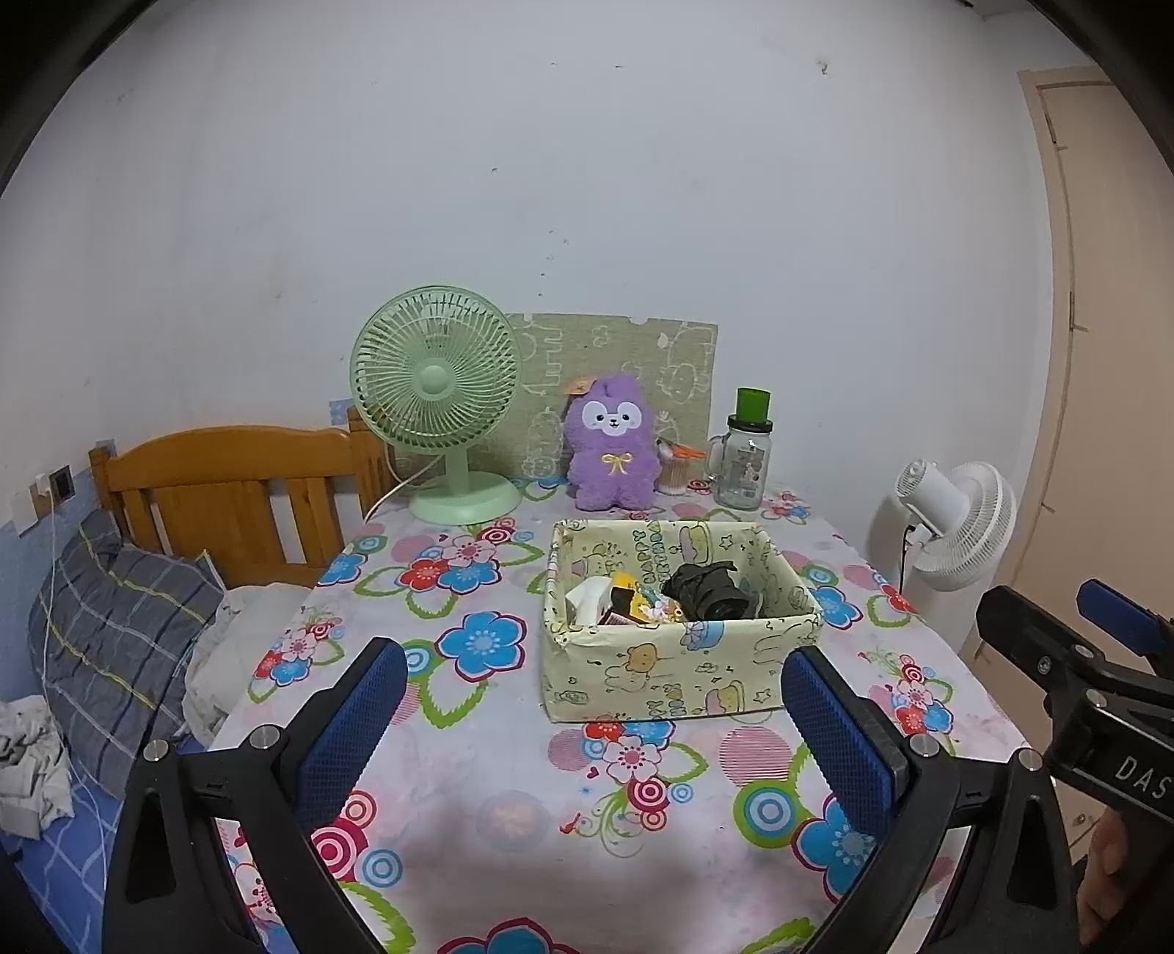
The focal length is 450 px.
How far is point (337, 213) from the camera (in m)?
0.552
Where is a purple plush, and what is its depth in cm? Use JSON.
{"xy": [609, 422], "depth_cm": 66.2}
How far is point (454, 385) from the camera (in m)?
0.496
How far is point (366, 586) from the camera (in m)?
0.459
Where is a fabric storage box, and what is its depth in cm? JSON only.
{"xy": [642, 671], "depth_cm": 27.8}
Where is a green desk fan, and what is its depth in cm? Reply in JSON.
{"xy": [434, 359], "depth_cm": 47.5}
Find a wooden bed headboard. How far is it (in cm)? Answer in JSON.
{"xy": [205, 478], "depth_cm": 67.8}
